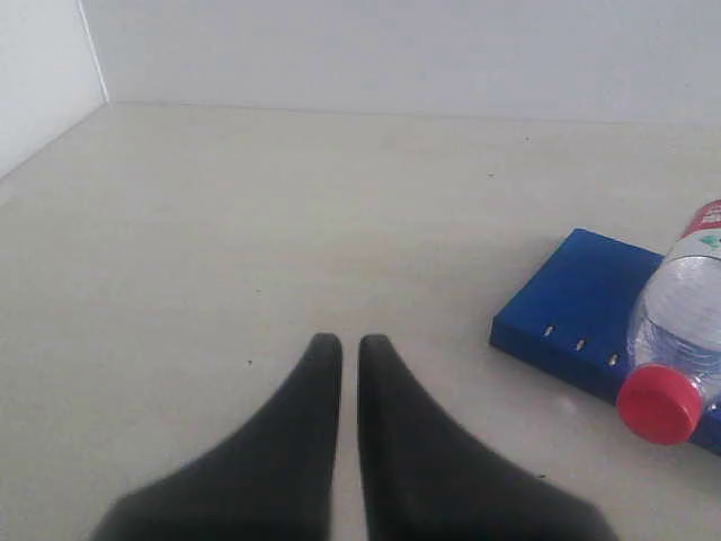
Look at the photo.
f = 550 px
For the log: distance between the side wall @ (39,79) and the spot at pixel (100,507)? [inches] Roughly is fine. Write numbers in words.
Twenty inches.
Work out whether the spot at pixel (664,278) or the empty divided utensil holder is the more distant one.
Can't see any empty divided utensil holder.
